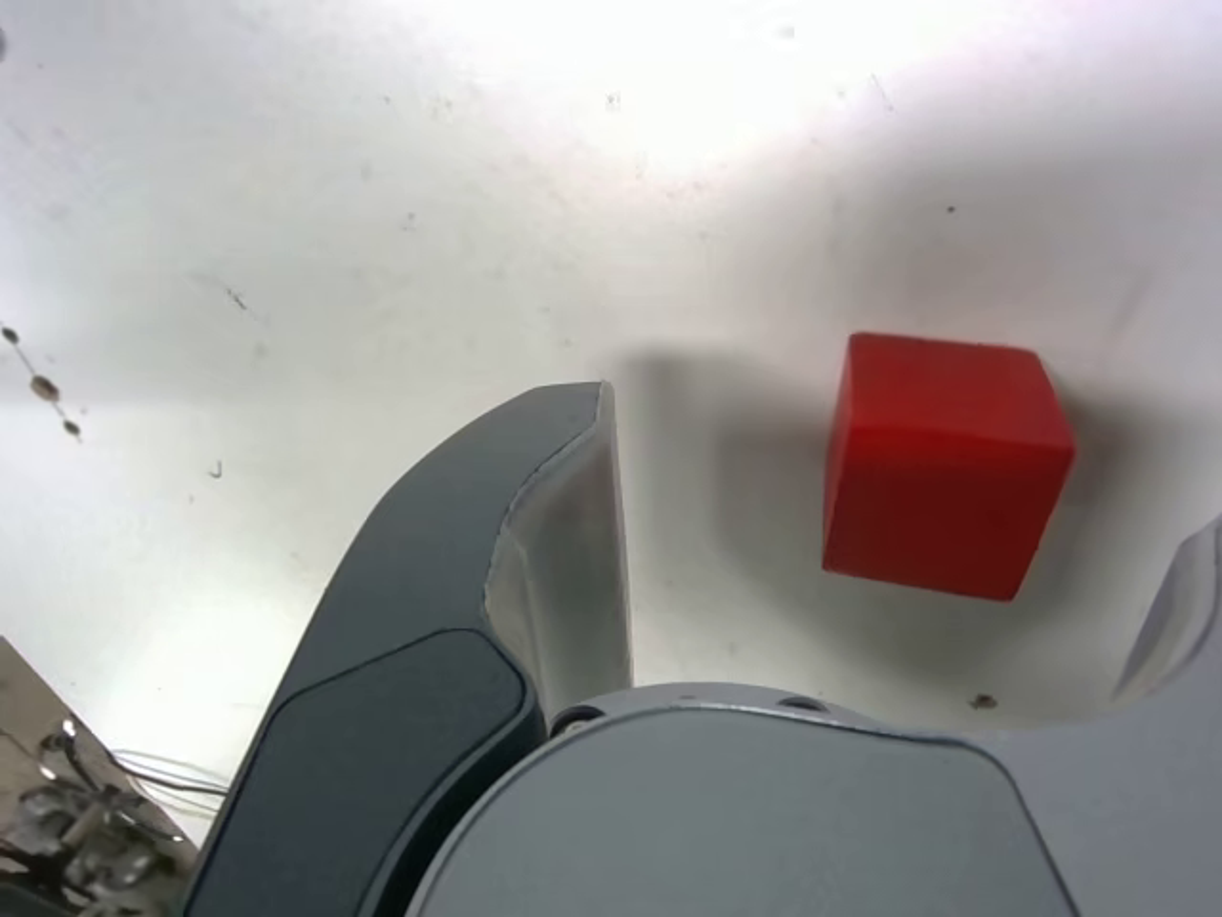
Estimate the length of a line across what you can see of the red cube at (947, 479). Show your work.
Actual span ~ 5.4 cm
Endpoints: (932, 590), (967, 344)
Span in pixels = sqrt((967 - 932)**2 + (590 - 344)**2) = 248 px
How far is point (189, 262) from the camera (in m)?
0.212
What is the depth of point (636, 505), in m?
0.220
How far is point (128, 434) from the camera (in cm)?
26.4
